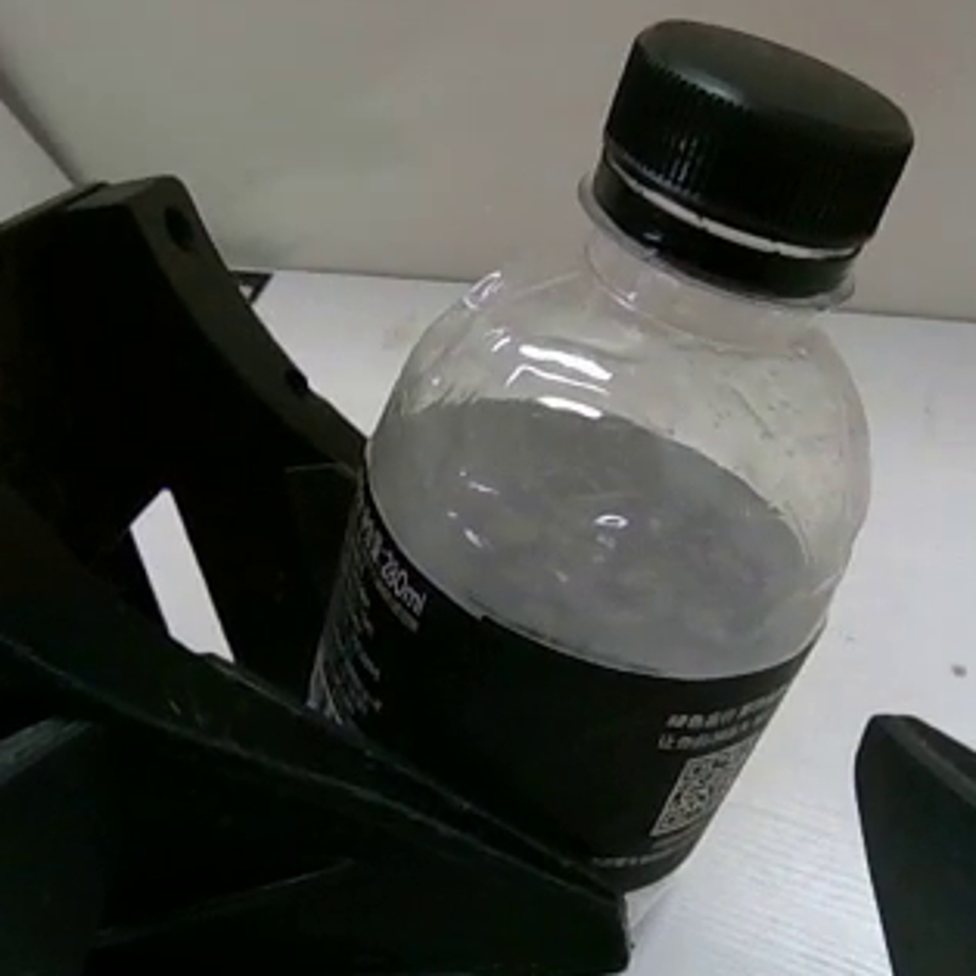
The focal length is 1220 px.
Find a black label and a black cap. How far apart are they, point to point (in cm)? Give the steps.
Black label: at (616, 763), depth ~ 14.8 cm
Black cap: at (753, 163), depth ~ 11.9 cm
Difference in the image plane ~ 6.3 cm
Depth difference = 14.8 - 11.9 = 2.9 cm
Distance = sqrt(difference in the image plane**2 + depth difference**2) = sqrt(6.3**2 + 2.9**2) = 6.9 cm
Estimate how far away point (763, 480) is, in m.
0.135
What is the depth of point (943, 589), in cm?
61.1
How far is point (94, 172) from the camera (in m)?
0.963
